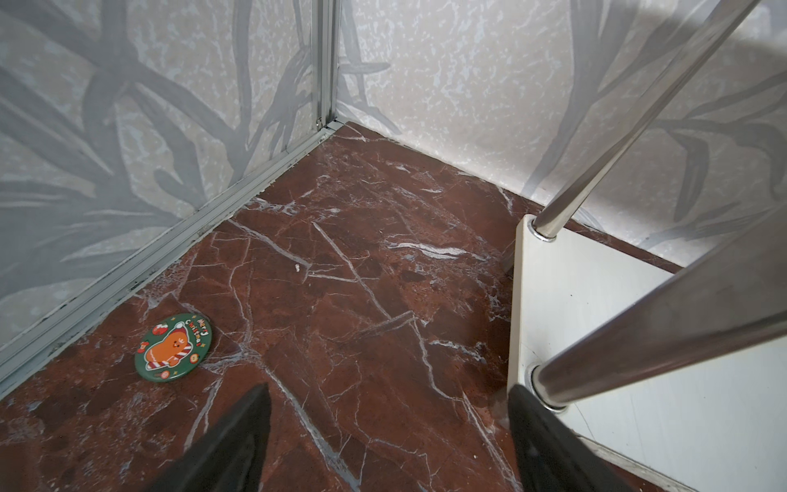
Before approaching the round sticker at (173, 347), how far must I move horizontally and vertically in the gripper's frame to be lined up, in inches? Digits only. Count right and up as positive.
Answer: [-6.4, -2.8]
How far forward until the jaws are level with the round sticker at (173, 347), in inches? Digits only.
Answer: 3.7
